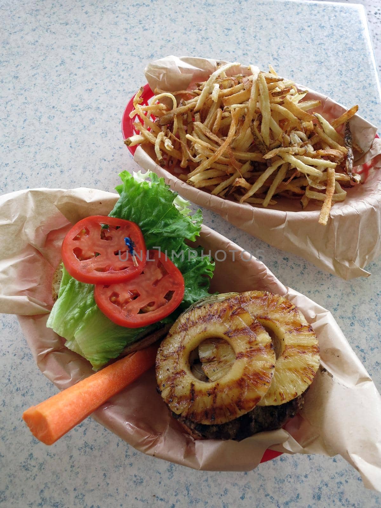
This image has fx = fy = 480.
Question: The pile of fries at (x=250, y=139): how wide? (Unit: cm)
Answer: roughly 12.2 centimetres

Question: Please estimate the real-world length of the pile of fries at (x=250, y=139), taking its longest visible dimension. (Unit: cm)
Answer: roughly 20.3 centimetres

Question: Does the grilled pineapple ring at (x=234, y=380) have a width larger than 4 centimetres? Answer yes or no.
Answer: yes

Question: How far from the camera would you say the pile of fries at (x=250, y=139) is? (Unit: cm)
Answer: roughly 42.7 centimetres

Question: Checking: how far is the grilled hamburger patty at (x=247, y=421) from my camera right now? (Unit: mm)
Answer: roughly 317 millimetres

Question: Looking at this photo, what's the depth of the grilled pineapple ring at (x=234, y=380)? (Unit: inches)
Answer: roughly 12.0 inches

